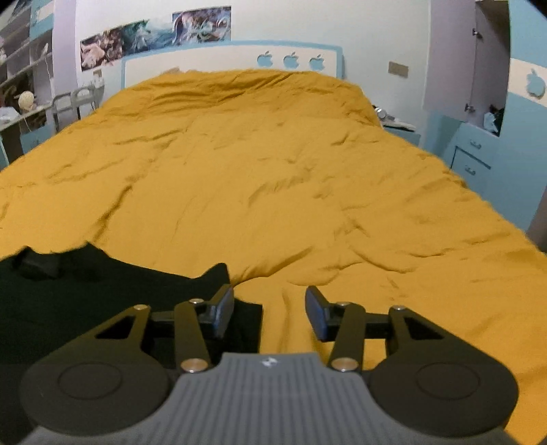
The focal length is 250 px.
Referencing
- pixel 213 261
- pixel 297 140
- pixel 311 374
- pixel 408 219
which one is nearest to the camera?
pixel 311 374

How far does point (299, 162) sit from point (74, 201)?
0.45 metres

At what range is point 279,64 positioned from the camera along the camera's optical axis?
1.40 metres

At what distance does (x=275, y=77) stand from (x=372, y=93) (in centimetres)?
74.2

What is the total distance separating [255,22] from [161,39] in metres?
0.66

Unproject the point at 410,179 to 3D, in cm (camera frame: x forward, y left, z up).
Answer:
(43.4, -26.9, 9.6)

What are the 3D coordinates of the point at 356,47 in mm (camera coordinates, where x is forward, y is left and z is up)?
(1336, -573, 1234)

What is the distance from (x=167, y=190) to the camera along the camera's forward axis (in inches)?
15.56

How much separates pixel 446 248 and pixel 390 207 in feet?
0.35

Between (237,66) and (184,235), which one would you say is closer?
(184,235)

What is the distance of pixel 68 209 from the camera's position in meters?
0.35

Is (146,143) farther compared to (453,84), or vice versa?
(453,84)

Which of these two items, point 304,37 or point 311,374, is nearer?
point 311,374

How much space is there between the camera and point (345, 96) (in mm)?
1194

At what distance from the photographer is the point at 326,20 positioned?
1.24 metres

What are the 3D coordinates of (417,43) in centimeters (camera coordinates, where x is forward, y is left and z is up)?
(123.8, -105.3, 133.4)

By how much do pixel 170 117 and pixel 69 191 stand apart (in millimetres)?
740

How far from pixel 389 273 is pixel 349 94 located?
129.2 centimetres

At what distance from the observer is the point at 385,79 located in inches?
56.93

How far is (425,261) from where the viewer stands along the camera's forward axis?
244mm

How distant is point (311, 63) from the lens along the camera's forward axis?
1.39m

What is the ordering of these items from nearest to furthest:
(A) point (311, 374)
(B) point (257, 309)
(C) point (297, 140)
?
1. (A) point (311, 374)
2. (B) point (257, 309)
3. (C) point (297, 140)

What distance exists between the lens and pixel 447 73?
1.01 meters
